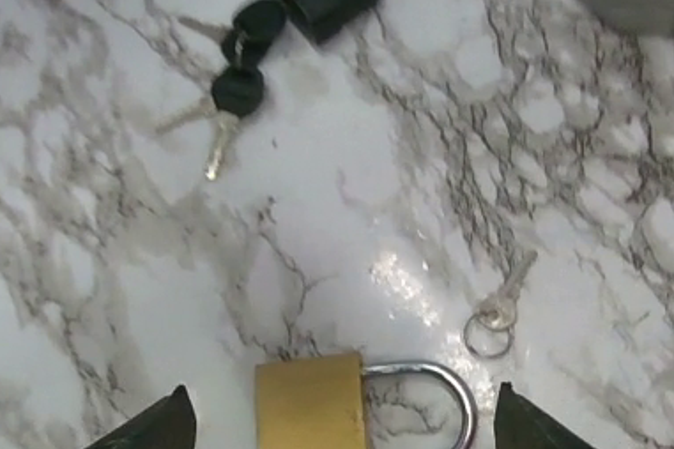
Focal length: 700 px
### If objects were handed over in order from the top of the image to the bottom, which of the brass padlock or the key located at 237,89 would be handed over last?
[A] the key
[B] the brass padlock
[B] the brass padlock

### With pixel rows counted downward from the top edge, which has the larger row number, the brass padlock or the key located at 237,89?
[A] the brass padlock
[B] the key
[A] the brass padlock

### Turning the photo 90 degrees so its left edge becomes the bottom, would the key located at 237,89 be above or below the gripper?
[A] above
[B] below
[B] below

